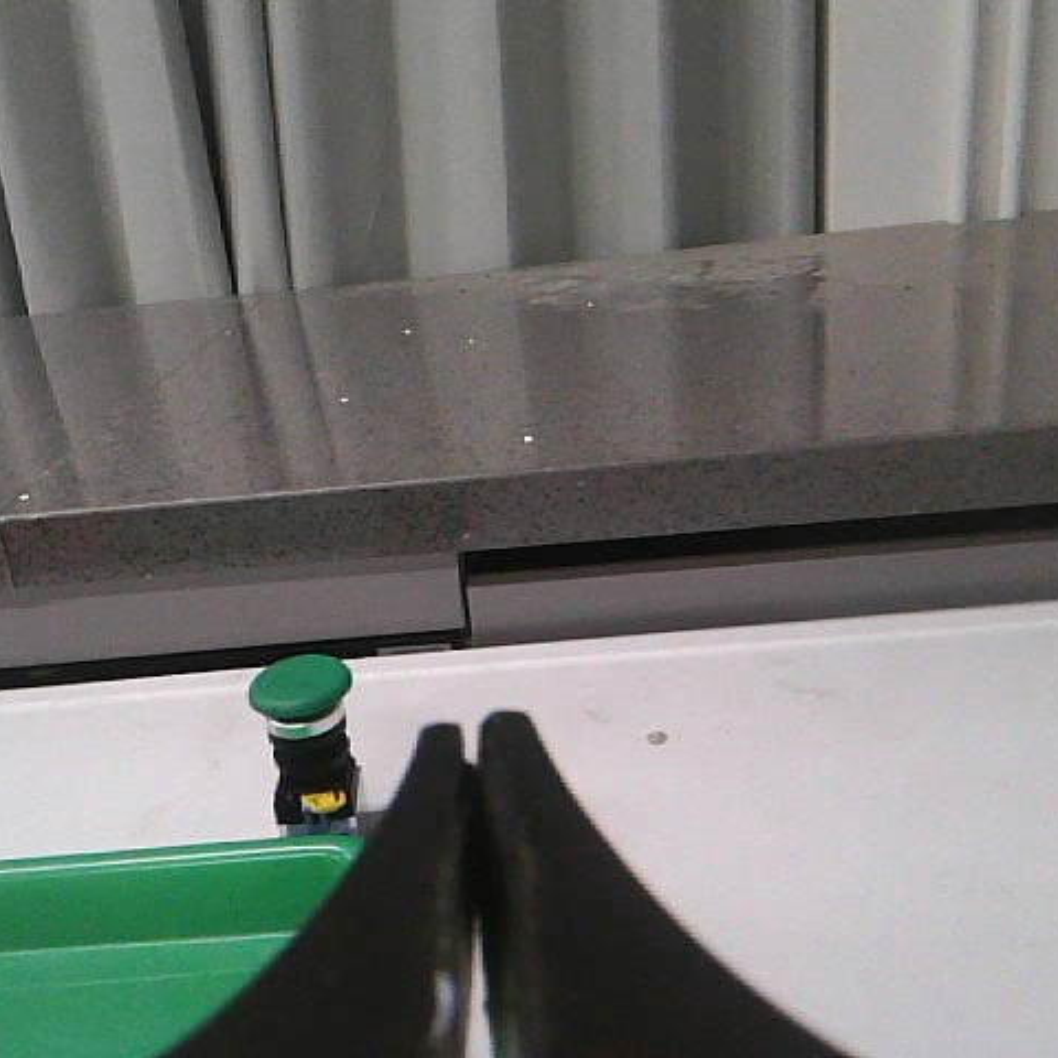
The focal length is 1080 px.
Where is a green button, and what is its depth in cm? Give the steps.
Position in the image: (303, 684)
Edges: (250, 688), (349, 688)
Size in the image = 349 − 250 = 99 px
Real size ≈ 3.7 cm
Distance = focal length × real size / size in the image = 1080 × 3.7 / 99 = 40.4 cm
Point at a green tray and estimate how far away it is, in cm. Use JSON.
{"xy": [98, 957], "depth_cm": 38.8}
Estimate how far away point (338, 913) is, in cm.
7.7
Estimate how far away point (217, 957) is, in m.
0.381
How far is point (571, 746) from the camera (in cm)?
47.7
